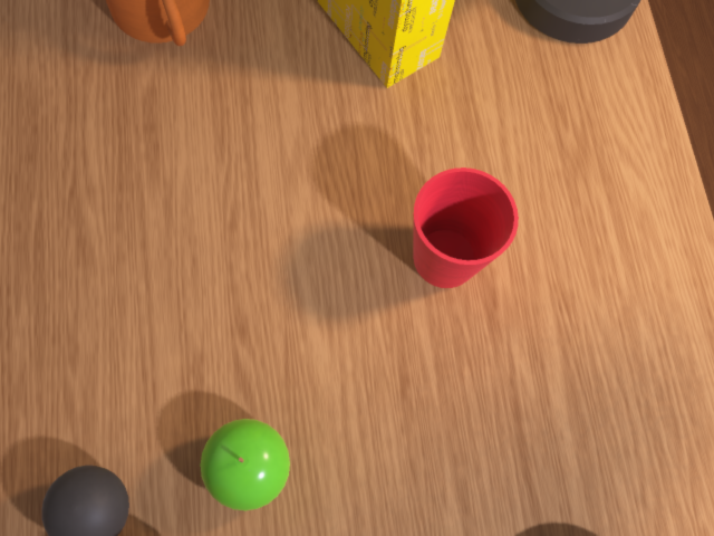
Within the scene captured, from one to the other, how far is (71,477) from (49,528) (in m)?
0.034

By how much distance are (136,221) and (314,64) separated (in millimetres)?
206

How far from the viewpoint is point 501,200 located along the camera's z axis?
54.5 cm

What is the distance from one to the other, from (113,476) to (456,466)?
24.3 cm

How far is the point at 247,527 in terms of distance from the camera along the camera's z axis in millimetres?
539

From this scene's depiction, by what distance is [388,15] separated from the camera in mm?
581

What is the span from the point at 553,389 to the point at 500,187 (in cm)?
16.2

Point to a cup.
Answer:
(461, 226)

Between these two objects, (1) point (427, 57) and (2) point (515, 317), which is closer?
(2) point (515, 317)

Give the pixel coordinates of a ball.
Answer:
(86, 504)

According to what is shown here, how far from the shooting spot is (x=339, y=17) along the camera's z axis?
2.173 ft

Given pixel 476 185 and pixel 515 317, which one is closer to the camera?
pixel 476 185

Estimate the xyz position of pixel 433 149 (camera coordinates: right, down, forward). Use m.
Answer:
(0.064, -0.100, 0.644)

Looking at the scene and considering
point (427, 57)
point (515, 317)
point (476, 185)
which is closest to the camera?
point (476, 185)

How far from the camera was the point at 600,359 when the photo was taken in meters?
0.593

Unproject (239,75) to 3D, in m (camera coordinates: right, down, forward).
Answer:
(-0.102, -0.167, 0.657)

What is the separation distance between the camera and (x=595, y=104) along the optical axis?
66.6 cm

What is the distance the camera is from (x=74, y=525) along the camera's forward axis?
48.2 centimetres

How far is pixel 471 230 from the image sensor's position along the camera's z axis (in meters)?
0.601
